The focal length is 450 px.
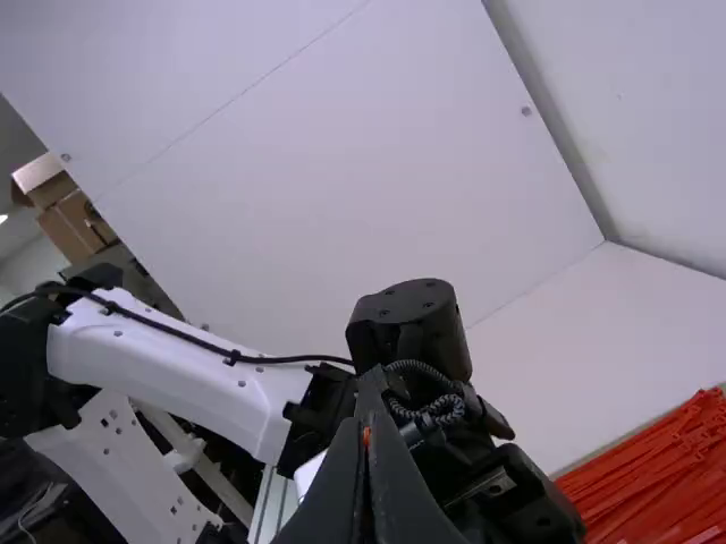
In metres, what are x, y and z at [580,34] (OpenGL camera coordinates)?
(0.307, 0.346, -0.627)

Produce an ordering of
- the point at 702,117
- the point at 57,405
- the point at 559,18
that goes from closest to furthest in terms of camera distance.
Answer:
the point at 57,405
the point at 702,117
the point at 559,18

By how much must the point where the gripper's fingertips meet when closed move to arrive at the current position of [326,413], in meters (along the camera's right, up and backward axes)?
(-0.027, -0.057, -0.206)

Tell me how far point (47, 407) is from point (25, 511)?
165.2 centimetres

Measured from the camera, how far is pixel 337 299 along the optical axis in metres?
0.864

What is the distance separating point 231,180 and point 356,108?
25.5cm

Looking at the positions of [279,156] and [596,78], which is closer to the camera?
[596,78]

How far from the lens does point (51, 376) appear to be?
12.50 inches

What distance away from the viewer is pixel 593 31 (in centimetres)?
59.6

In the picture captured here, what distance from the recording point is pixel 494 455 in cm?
21.0

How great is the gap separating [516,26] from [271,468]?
887 mm

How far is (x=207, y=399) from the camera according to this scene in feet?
0.996

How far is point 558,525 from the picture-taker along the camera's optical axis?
20.8 cm

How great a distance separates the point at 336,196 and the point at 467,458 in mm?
646

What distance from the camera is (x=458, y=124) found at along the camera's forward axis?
0.792 m

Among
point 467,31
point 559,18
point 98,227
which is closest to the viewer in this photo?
point 559,18

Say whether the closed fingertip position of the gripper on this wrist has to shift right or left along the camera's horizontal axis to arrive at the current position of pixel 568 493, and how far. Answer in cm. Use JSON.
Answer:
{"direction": "right", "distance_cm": 21.4}

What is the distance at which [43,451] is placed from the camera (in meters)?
0.351

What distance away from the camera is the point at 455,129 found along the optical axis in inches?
31.28

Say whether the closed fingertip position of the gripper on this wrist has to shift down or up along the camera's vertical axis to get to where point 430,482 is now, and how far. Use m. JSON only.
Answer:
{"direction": "down", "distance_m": 0.065}

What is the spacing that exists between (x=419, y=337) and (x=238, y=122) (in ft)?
2.126

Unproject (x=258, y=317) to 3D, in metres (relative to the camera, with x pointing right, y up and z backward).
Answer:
(-0.207, -0.079, -0.865)

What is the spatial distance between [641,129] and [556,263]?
307mm

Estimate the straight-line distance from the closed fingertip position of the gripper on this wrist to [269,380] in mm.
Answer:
232

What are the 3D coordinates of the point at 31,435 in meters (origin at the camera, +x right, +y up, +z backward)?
(-0.259, -0.123, -0.342)

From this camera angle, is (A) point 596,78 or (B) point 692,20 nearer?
(B) point 692,20

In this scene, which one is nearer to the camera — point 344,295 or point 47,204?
point 344,295
